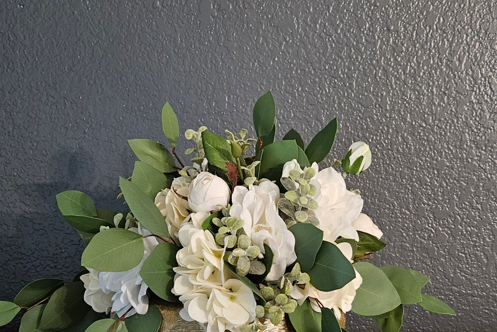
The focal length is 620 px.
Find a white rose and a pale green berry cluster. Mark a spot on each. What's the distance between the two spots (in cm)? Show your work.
White rose: at (264, 224), depth ≈ 66.2 cm
Pale green berry cluster: at (299, 197), depth ≈ 65.6 cm
Offset across the image ≈ 4.5 cm
Depth offset = 66.2 - 65.6 = 0.6 cm
Distance = √(offset across the image² + depth offset²) = √(4.5² + 0.6²) = 4.5 cm
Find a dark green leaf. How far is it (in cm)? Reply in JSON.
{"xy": [114, 250], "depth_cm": 64.5}
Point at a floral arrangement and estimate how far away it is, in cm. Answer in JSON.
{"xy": [221, 253], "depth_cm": 65.9}
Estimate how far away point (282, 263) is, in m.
0.653
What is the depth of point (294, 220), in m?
0.669
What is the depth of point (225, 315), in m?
0.643
